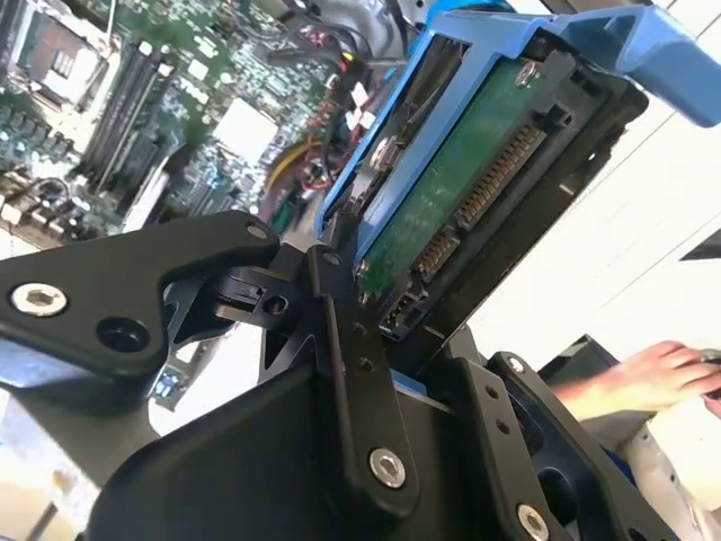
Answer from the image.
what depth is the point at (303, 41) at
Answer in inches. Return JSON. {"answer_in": 15.1}
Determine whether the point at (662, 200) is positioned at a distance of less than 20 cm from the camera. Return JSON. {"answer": false}
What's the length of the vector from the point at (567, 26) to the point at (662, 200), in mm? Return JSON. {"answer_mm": 463}
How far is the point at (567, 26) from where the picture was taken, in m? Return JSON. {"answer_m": 0.088}
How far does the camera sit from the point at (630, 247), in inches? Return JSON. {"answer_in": 19.4}
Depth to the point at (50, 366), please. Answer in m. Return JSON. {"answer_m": 0.061}
